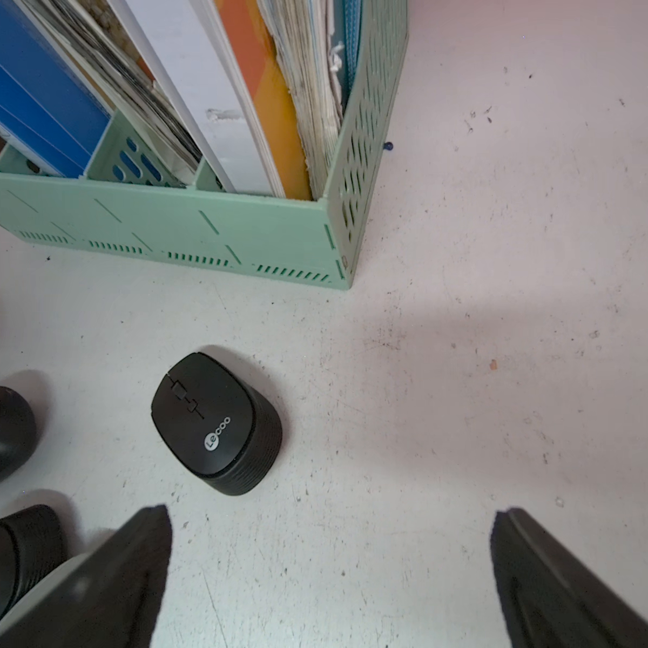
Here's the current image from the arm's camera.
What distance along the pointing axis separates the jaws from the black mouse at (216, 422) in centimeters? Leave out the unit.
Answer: 10.9
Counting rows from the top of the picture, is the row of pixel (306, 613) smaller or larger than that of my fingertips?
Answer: larger
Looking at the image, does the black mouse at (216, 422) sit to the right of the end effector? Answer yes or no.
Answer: no
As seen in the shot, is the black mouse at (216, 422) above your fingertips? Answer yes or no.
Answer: yes
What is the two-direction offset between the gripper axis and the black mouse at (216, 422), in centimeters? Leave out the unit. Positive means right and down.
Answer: [-7.5, 6.0]
